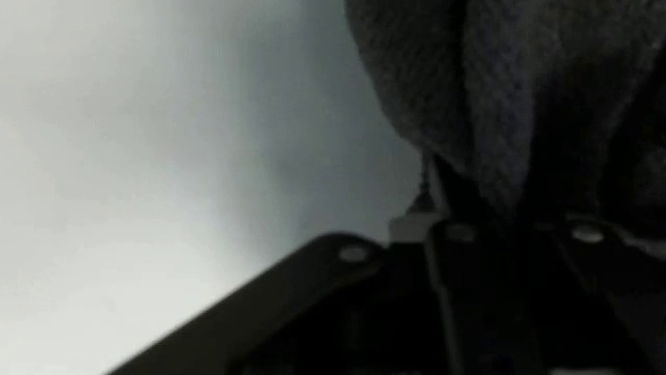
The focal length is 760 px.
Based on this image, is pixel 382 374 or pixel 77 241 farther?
pixel 77 241

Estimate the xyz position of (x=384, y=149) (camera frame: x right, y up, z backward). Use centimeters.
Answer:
(1.3, 1.0, -19.8)

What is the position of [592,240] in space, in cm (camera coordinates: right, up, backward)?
(4.3, -0.9, -12.7)

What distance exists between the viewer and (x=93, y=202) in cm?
22.1

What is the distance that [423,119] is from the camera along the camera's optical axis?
15.2cm

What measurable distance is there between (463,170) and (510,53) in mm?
27

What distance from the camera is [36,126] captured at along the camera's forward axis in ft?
0.705

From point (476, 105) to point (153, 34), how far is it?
0.094 metres

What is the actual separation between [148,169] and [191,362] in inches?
4.83

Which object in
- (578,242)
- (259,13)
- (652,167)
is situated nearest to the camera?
(578,242)

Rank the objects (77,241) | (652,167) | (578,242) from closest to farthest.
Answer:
(578,242)
(652,167)
(77,241)

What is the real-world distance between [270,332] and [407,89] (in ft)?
0.219

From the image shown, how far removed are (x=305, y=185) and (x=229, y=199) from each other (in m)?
0.023

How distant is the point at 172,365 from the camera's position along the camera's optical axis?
97mm

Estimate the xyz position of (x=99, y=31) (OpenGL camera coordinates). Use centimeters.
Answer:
(-6.2, 4.1, -19.9)

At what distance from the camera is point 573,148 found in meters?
0.147

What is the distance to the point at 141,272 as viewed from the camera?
22.8 cm

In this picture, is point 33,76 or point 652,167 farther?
point 33,76

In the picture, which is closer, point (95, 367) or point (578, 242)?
point (578, 242)

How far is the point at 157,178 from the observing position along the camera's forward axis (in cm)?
21.4

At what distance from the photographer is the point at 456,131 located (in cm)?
15.1

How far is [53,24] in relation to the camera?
201mm

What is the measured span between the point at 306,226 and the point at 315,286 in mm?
98
